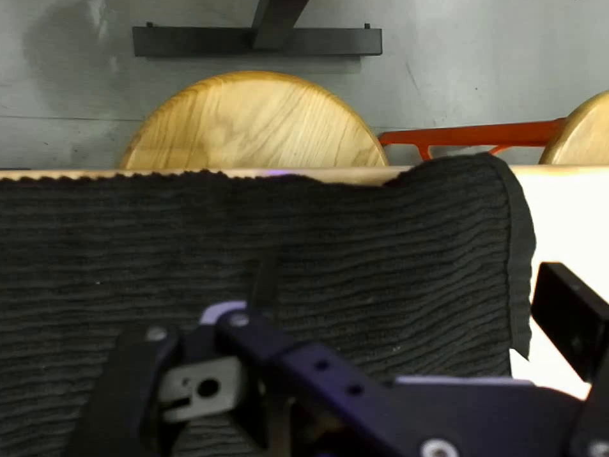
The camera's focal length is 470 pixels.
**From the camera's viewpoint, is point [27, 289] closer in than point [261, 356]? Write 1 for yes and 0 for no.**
0

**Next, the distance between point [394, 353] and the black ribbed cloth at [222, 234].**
about 9.3 centimeters

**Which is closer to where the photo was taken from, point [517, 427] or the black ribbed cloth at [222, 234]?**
point [517, 427]

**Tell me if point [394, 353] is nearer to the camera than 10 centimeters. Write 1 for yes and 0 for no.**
0

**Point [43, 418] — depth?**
about 20.6 centimeters

